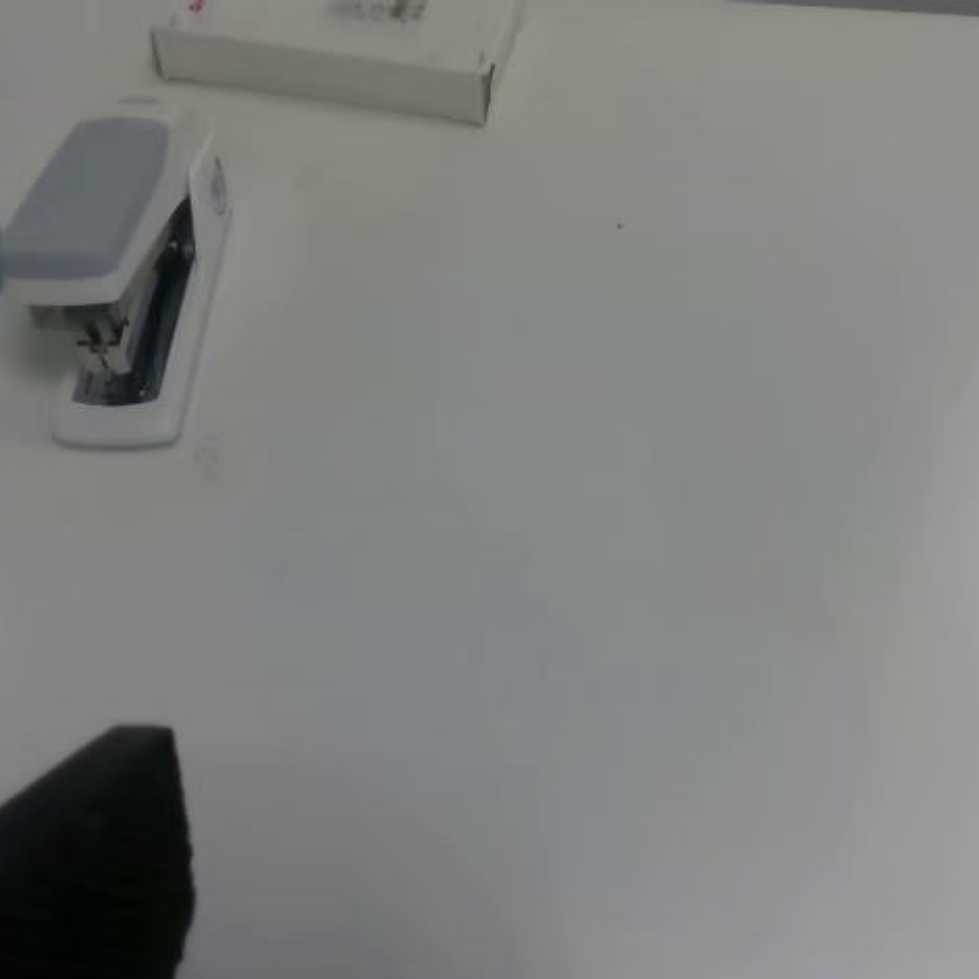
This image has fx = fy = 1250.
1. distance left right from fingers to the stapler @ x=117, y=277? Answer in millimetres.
163 to the left
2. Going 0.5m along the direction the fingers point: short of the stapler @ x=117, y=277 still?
no
